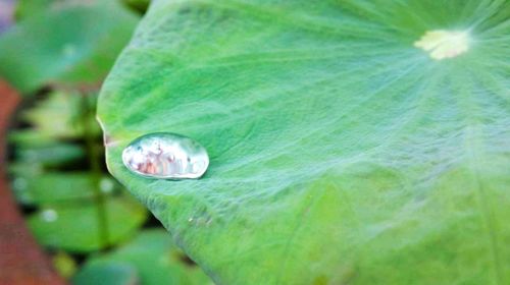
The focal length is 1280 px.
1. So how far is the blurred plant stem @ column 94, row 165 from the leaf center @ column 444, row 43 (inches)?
11.4 in.
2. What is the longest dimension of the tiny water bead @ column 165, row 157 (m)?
0.024 m.
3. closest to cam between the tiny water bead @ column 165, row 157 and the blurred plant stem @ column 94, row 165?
The tiny water bead.
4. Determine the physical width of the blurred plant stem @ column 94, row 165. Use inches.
0.2 in.
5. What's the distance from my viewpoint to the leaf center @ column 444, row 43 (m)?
0.373 m.
